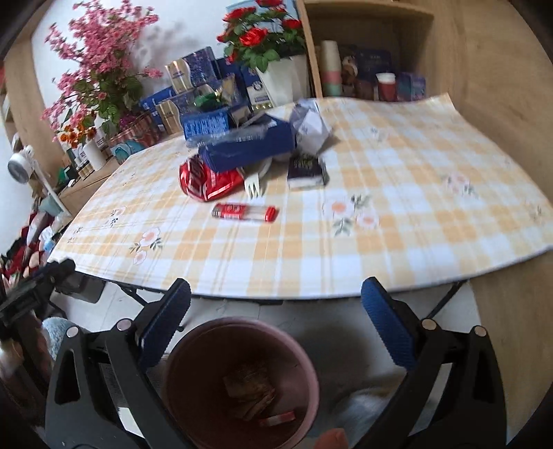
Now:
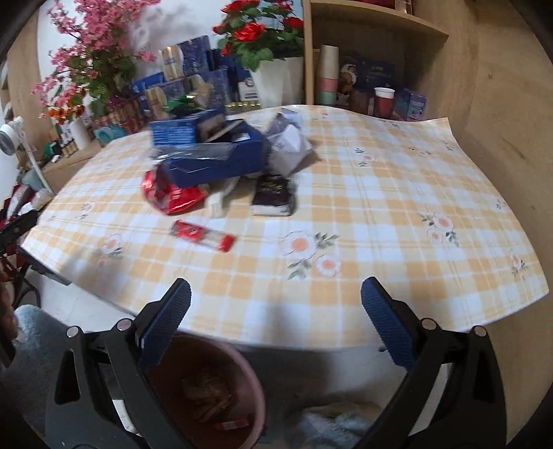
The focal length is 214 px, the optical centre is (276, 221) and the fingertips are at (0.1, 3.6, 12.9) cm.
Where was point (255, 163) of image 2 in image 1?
[287, 143]
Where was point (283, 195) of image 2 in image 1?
[315, 169]
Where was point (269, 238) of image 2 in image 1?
[309, 206]
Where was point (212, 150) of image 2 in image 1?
[248, 133]
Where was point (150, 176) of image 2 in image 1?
[185, 168]
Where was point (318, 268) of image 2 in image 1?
[360, 224]
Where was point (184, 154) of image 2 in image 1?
[222, 139]
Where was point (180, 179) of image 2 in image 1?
[219, 164]
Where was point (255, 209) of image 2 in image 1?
[292, 184]
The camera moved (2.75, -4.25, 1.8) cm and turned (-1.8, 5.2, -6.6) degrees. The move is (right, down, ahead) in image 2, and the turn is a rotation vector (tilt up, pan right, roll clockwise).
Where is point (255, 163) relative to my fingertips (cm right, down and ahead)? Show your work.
Match in image 1: (287, 143)
Lens distortion: too large to triangulate
Estimated depth ≈ 25.3 cm
Right of the camera ≈ -2.6 cm
Down from the camera ≈ -7.0 cm
From the fingertips = (right, down, depth) - fingertips = (-2.6, -7.0, 25.3) - (0.1, 3.6, 12.9) = (-2.7, -10.6, 12.4) cm
If I closed now, would that point be between the fingertips? no
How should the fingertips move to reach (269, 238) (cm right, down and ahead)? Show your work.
Match in image 1: (309, 206)
Lens distortion: small
With the camera's turn undone = (309, 206) rotated by (1.8, -5.2, 6.6) degrees = (291, 202)
Disparity in y = 202 - 238 = -36 px
Pixels from centre = 202 - 221 = -19 px
Depth = (focal length · move down - pixels from centre · move ahead) / disparity = (214 · (-4.25) - (-19) · 1.8) / (-36) = (-909.5 - (-34.2)) / (-36) = -875.3 / (-36) = 24.3 cm
Right of the camera = (x - centre x) · depth / focal length = (269 - 276) · 24.3 / 214 = -0.8 cm
Down from the camera = (y - centre y) · depth / focal length = (238 - 221) · 24.3 / 214 = 1.9 cm
From the fingertips = (right, down, depth) - fingertips = (-0.8, 1.9, 24.3) - (0.1, 3.6, 12.9) = (-0.9, -1.7, 11.4) cm
If I closed now, would that point be between the fingertips? no
